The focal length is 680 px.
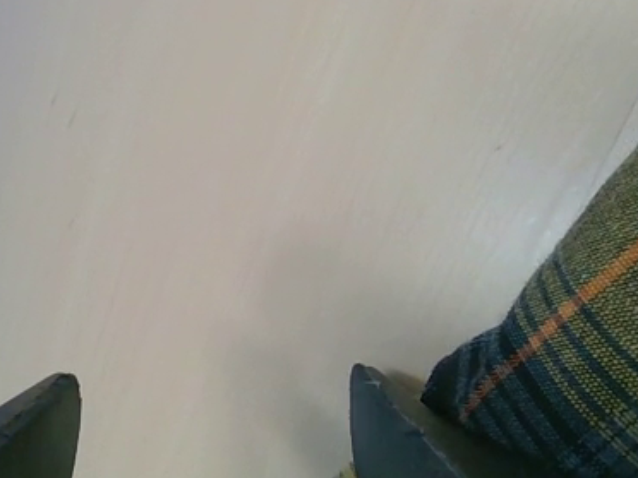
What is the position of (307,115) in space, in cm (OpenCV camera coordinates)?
(-0.3, -2.9, 16.3)

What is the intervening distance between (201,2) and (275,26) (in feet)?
0.137

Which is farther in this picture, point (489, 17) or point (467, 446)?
point (489, 17)

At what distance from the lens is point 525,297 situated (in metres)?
0.111

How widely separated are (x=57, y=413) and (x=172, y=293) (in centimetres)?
7.6

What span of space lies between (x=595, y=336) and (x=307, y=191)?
3.03 inches

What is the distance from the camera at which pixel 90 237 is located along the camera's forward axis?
0.810 feet

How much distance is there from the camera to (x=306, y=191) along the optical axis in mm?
159

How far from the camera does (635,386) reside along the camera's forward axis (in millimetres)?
94

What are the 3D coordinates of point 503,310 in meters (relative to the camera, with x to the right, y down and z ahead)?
(0.031, 0.012, 0.117)

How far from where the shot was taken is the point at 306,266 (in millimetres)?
155

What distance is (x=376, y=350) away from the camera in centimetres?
13.6

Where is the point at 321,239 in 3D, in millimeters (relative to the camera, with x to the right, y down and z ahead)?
(0, 0, 153)

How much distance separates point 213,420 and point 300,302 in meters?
0.044

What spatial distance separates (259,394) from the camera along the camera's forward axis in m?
0.161

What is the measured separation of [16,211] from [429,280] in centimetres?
25.6

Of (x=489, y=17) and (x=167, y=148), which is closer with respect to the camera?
(x=489, y=17)

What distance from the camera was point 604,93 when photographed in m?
0.111

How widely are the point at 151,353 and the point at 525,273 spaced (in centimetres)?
12.4

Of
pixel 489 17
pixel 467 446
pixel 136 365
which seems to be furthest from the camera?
pixel 136 365

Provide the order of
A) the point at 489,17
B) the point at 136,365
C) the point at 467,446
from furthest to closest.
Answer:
1. the point at 136,365
2. the point at 489,17
3. the point at 467,446

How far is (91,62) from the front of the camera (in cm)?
26.6
